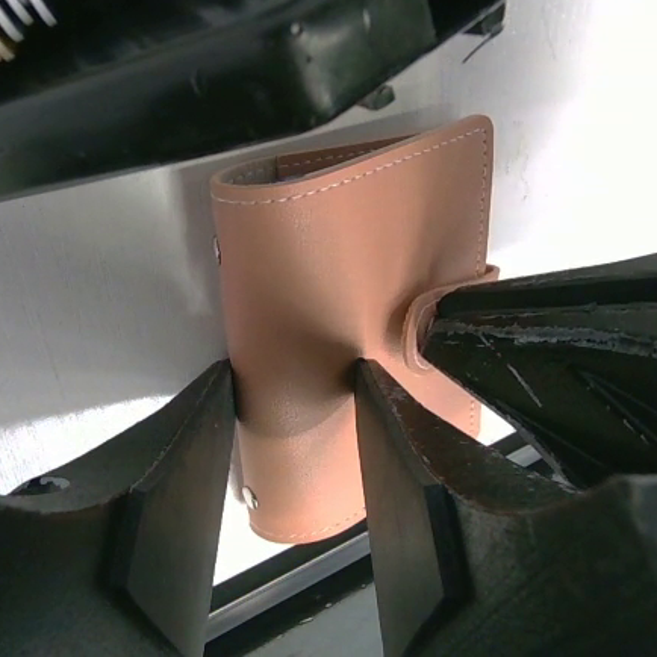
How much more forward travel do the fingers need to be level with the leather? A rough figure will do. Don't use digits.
ten millimetres
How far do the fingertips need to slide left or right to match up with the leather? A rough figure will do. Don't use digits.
twelve millimetres to the right
